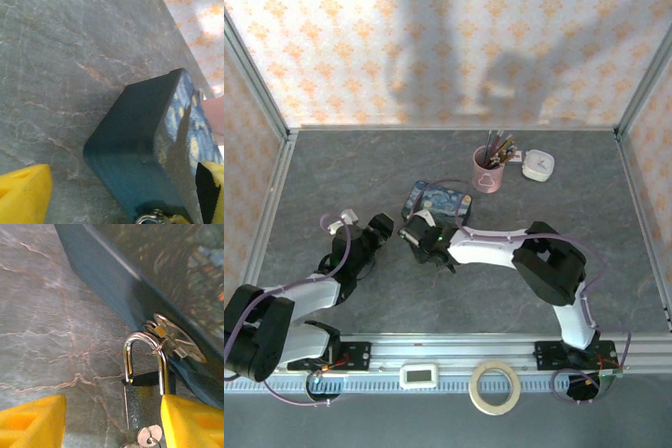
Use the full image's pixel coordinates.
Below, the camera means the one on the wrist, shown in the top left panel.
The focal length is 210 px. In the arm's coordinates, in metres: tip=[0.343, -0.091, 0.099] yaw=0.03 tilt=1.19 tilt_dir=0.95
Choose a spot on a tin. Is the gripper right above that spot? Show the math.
Tin: at (140, 148)
Spot straight below the gripper: (17, 175)
Offset right in the picture ≈ 0.049 m
Offset up in the picture ≈ 0.018 m
Picture right, in the arm's axes = (cos(yaw), sin(yaw)) = (cos(0.03), sin(0.03)) = (1.000, 0.030)
Picture up, in the arm's axes = (-sin(yaw), cos(yaw)) = (-0.030, 1.000)
Move = offset right · picture right + offset up · picture up = 0.049 · (1.000, 0.030) + 0.018 · (-0.030, 1.000) = (0.048, 0.019) m
Target = tip + move = (0.343, -0.091) + (0.048, 0.019) = (0.391, -0.072) m
Distance to move = √(0.048² + 0.019²) = 0.052 m
Lined up (within 0.02 m)? 0.052 ≥ 0.02, so no
